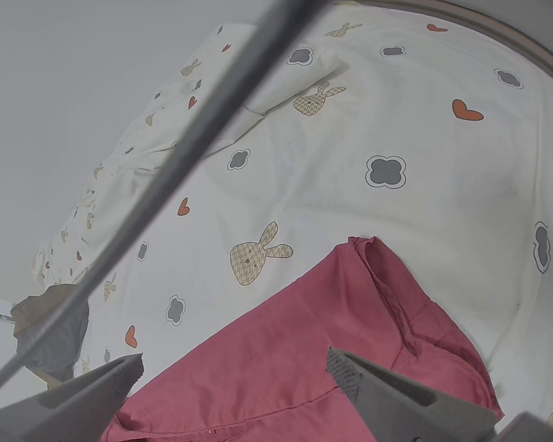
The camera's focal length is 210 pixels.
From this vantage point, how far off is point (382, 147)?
238 mm.
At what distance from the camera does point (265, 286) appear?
227 mm.
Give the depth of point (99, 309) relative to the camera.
401 mm.
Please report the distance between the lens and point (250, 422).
147 mm.
